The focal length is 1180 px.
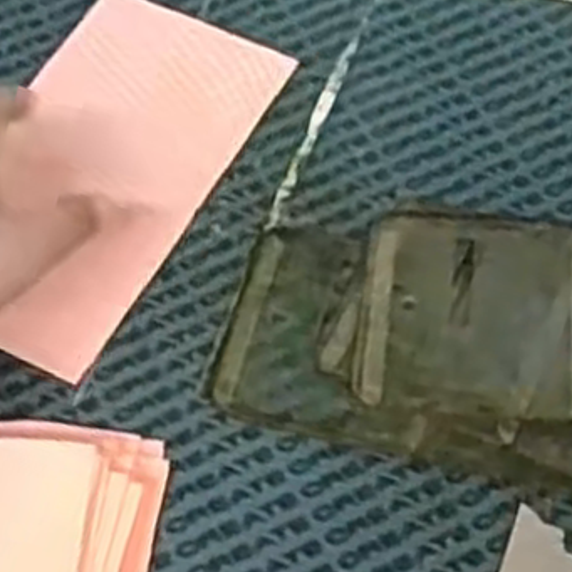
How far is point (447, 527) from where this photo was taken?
45.0 cm

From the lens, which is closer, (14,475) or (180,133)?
(14,475)

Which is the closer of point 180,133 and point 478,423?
point 478,423

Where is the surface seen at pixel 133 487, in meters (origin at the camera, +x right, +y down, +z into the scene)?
(-0.058, 0.076, 0.447)

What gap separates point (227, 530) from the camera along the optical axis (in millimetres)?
457

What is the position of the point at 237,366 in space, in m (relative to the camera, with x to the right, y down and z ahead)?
(-0.020, 0.034, 0.494)

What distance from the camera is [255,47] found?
23.32 inches

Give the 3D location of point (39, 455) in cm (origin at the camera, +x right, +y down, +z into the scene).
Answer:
(-9.0, 6.2, 43.5)

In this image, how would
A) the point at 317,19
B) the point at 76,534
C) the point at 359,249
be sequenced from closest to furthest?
the point at 76,534 < the point at 359,249 < the point at 317,19

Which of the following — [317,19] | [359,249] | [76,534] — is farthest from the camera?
[317,19]

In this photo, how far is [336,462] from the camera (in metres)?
0.469

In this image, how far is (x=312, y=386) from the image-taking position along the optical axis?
1.589ft

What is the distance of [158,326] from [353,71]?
16.4cm

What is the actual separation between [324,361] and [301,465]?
0.046m

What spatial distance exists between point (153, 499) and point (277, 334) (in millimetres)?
90

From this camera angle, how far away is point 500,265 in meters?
0.506

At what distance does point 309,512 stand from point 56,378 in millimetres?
124

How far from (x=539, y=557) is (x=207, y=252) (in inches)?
7.79

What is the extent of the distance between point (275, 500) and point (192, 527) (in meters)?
0.034

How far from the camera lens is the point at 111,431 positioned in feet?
1.548

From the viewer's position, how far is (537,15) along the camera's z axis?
0.586 m

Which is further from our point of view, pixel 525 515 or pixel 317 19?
pixel 317 19

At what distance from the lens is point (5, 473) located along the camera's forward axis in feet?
1.418
